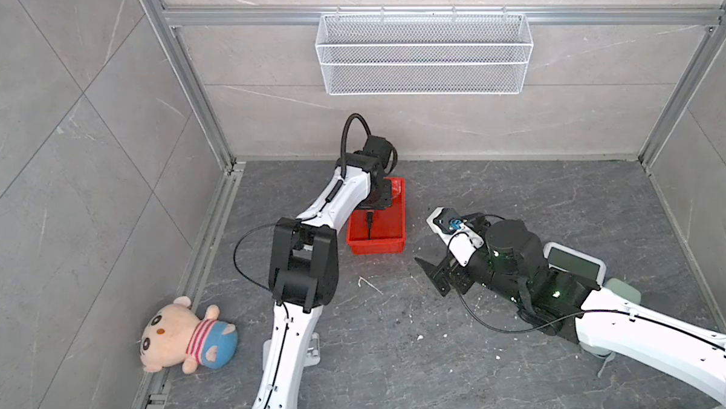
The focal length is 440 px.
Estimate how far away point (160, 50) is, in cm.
96.9
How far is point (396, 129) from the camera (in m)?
1.193
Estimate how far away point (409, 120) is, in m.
1.178
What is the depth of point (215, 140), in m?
1.181
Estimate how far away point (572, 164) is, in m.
1.230
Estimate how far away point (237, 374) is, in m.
0.863
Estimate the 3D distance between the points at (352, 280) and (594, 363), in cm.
53.2
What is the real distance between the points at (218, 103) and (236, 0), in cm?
29.8
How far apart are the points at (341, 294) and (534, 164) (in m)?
0.632
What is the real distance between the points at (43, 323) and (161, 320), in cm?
20.1
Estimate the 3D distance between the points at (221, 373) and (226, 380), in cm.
2.0
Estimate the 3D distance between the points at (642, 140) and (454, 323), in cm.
76.6
